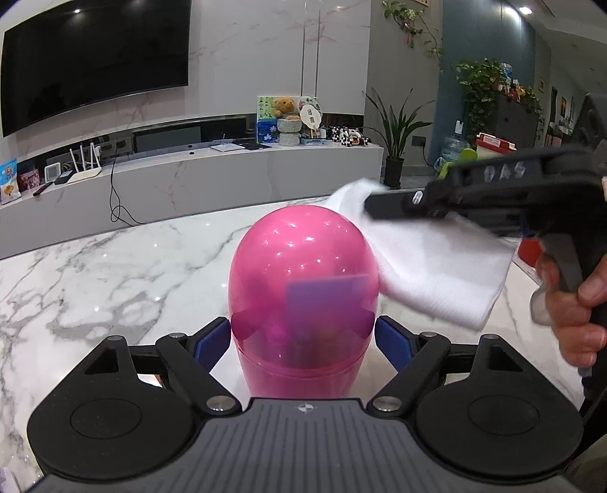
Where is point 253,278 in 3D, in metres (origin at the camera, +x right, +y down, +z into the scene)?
(-0.022, 0.010, 0.117)

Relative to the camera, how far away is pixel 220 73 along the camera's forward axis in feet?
4.360

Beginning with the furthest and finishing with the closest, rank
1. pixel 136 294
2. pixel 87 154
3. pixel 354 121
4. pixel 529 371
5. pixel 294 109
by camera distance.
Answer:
1. pixel 354 121
2. pixel 294 109
3. pixel 87 154
4. pixel 136 294
5. pixel 529 371

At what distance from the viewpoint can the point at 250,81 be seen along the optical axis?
4.686 ft

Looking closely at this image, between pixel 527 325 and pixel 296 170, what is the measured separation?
57.33 inches

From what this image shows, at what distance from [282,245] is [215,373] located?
168mm

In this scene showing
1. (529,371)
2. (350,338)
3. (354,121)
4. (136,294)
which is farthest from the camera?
(354,121)

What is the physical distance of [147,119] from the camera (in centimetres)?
128.6

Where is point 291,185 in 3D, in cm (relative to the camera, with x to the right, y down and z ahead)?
(-7.7, -39.4, 160.5)

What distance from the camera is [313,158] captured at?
1577 mm

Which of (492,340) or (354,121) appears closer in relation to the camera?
(492,340)

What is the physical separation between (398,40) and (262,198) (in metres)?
1.587

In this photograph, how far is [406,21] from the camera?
1.508 meters

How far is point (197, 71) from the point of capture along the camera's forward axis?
1267 mm

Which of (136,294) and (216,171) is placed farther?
(216,171)

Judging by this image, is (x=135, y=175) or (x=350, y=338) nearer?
(x=350, y=338)

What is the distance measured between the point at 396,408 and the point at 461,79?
2.731m

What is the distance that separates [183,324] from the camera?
269 mm

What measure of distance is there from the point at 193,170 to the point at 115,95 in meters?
0.644

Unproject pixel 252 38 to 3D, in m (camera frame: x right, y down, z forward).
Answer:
(-0.303, -1.255, 1.279)

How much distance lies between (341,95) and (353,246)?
75.07 inches

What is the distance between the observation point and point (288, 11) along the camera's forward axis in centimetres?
125.1

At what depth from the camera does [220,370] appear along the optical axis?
0.747 ft
